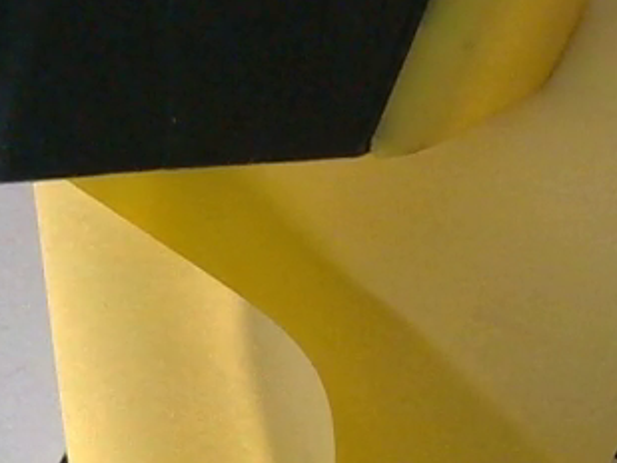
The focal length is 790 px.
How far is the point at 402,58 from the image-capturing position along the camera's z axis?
0.071 meters

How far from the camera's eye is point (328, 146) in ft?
0.236

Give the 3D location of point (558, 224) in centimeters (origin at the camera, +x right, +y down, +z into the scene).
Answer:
(3.0, -0.1, 9.6)

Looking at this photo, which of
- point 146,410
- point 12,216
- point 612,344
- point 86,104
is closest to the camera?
point 86,104

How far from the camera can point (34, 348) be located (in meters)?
0.135

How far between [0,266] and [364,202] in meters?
0.074

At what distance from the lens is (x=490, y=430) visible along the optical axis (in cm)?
9.4

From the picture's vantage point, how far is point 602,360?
9.0 cm

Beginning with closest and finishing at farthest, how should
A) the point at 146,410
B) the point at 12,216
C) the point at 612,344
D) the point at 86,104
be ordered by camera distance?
the point at 86,104 < the point at 612,344 < the point at 146,410 < the point at 12,216

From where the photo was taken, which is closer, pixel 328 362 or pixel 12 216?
pixel 328 362

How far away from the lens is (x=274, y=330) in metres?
0.111

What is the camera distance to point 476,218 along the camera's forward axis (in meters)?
0.101

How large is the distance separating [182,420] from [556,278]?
57 millimetres

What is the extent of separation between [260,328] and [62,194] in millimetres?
48

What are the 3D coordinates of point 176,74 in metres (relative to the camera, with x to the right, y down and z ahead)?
(-0.010, -0.012, 0.064)

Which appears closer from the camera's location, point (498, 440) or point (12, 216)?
point (498, 440)

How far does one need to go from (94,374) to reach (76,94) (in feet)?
0.239

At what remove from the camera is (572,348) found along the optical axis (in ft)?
0.301

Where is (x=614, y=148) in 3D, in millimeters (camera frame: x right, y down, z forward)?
(37, -10, 95)

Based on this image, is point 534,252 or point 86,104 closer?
point 86,104

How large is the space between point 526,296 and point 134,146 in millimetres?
53

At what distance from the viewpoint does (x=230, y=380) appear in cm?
11.2

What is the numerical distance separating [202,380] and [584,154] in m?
0.061
